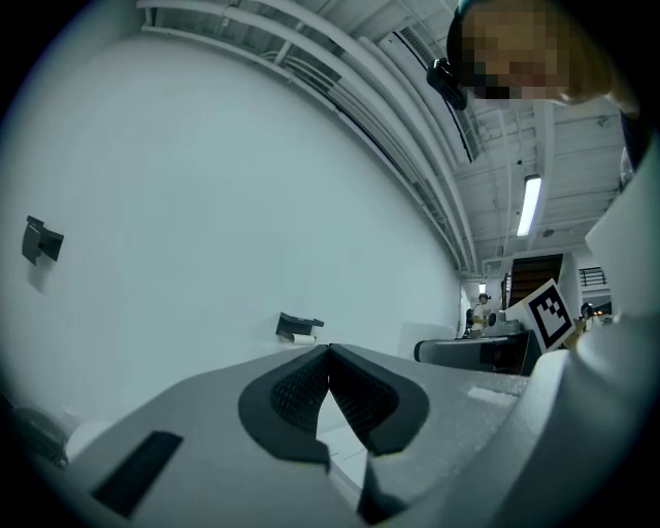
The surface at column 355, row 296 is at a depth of 36.2 in.
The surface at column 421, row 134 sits 39.5 in from the camera.
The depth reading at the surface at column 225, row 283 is 20.0 in.
